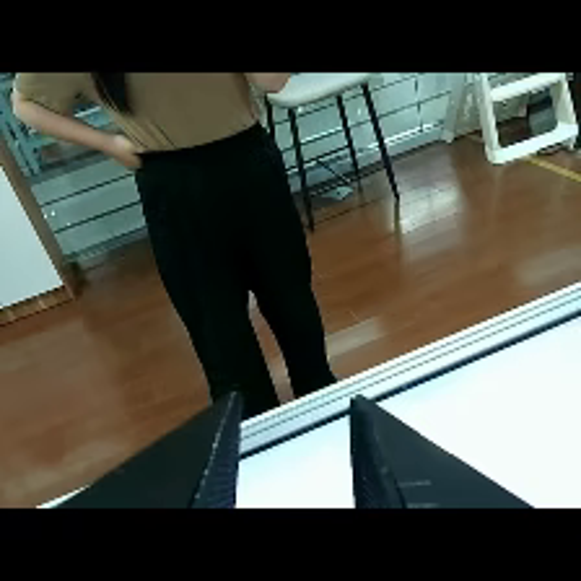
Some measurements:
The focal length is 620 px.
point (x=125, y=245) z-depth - 3.629 meters
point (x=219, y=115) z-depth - 1.225 meters
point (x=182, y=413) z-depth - 2.188 meters
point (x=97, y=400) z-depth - 2.381 meters
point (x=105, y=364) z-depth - 2.603 meters
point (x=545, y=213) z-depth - 2.837 meters
